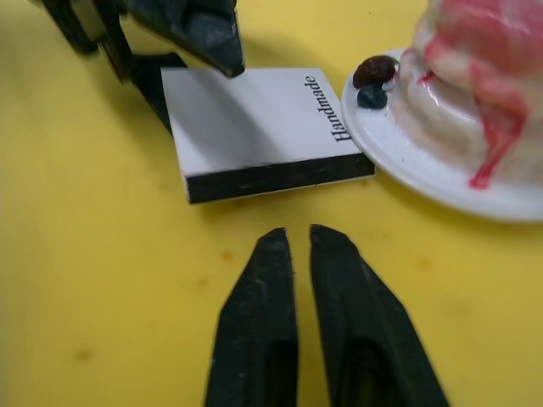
Prompt: Estimate depth: the point at (220, 320). In millimeters, please.
Response: around 68 millimeters

Prompt: Camera-wise, the point at (417, 36) or the point at (327, 260), which is closer?
Response: the point at (327, 260)

Prompt: Based on this photo, what's the distance between the point at (235, 136) and the point at (327, 260)? In millimeters, please.
Response: around 77 millimeters

Prompt: Can you tell if the point at (120, 162) is closer to the camera than the point at (511, 13)? (Y/N)
Response: N

Prompt: Let me know the depth of the point at (178, 19). In millimeters, please.
Response: around 92 millimeters

